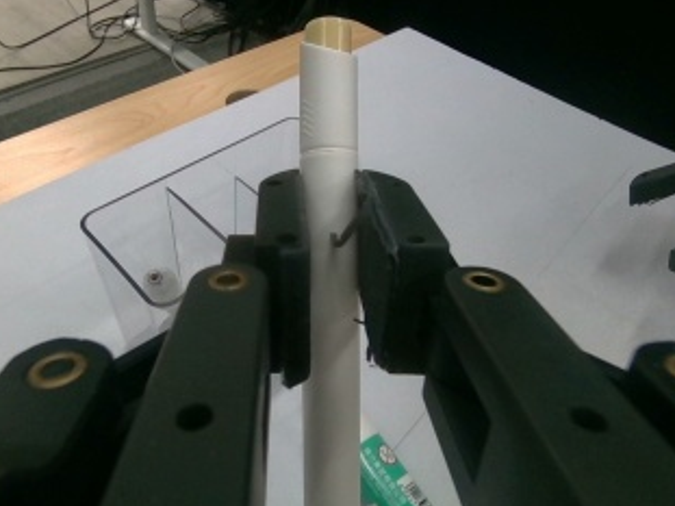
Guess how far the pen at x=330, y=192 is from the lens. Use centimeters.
10.4 centimeters
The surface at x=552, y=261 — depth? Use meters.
0.360 meters
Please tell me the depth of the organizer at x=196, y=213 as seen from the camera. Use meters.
0.205 meters
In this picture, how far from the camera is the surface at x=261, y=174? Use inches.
10.3 inches
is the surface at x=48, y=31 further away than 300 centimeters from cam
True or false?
false
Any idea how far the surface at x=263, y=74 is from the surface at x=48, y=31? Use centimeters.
171.2 centimeters
